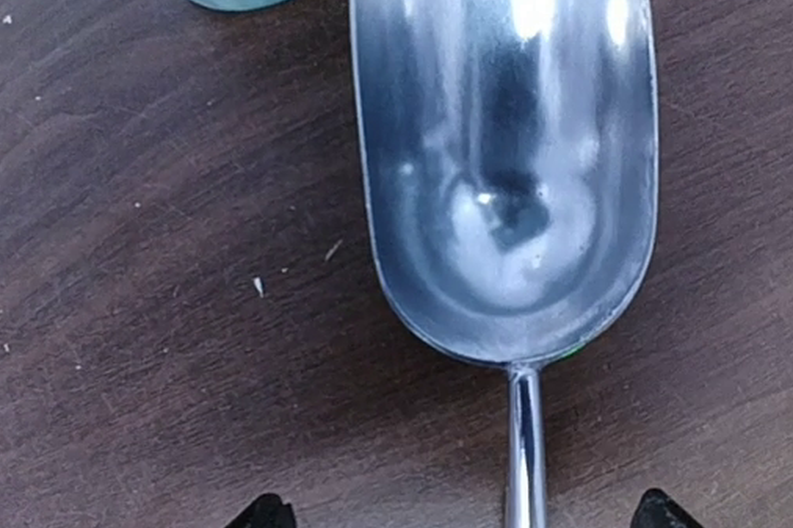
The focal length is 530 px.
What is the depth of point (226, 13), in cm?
15.2
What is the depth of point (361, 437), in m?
0.133
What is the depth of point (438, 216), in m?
0.108
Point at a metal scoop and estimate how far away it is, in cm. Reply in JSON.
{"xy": [500, 118], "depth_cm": 10.1}
